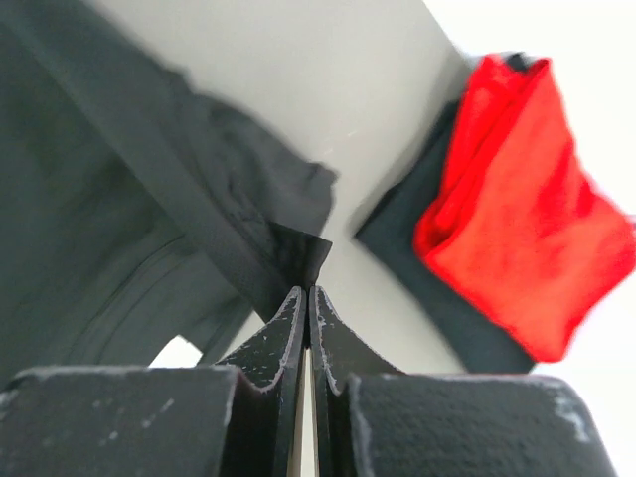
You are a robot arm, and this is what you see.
1. How far does the spot at pixel column 514, row 25 lie from the point of view of this shot?
0.33 m
2. Does the spot at pixel column 27, row 296 fall at a range of less than 0.5 m from the camera? Return a boolean.
true
3. Estimate the camera's range to the spot at pixel column 357, row 153.
0.31 m
4. What distance is the spot at pixel column 172, row 298 from the camera at?
0.24 m
5. Distance from camera to the spot at pixel column 233, row 358: does it exceed 0.04 m? Return a boolean.
true
6. depth check: the spot at pixel column 307, row 214 vs the spot at pixel column 145, row 80, which is farther
the spot at pixel column 307, row 214
7. how far is it the spot at pixel column 27, row 296 to the spot at pixel column 172, row 298
0.07 m
